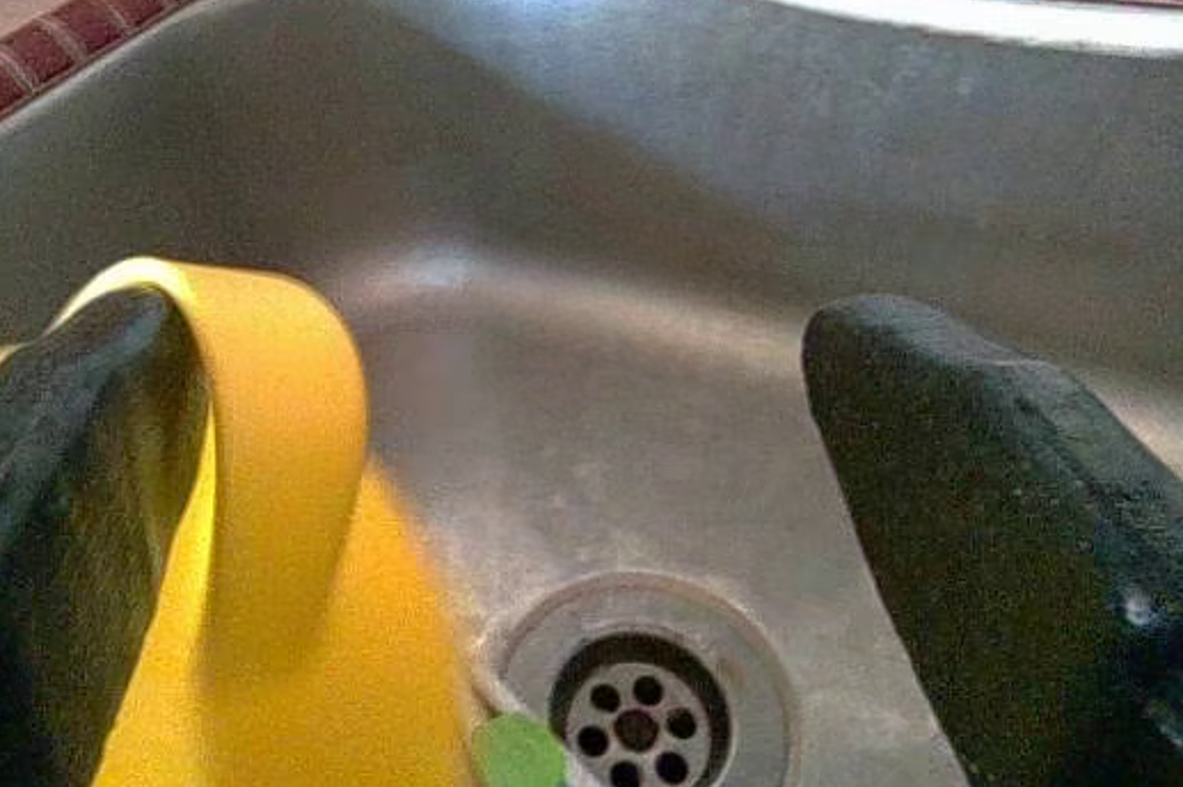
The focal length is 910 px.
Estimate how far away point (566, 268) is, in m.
0.35
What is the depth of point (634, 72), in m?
0.29
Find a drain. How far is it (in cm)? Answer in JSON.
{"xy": [662, 687], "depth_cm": 27.2}
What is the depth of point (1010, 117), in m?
0.24
